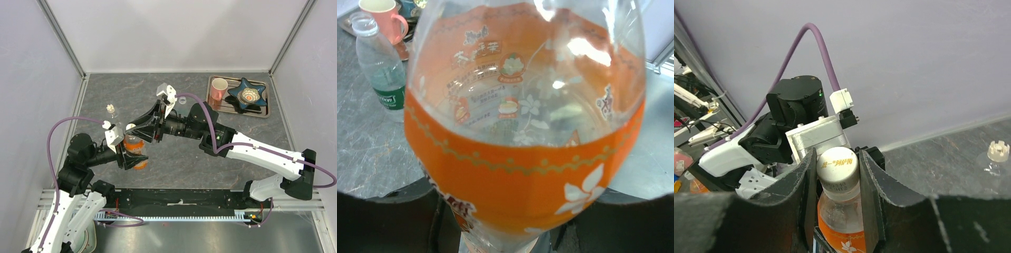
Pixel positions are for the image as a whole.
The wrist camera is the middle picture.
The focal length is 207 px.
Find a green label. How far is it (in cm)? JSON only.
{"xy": [390, 98], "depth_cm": 38.1}
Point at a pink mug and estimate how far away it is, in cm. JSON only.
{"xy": [381, 18], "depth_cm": 50.9}
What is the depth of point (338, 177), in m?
0.377
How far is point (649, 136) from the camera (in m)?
0.553
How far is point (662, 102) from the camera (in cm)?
64.1
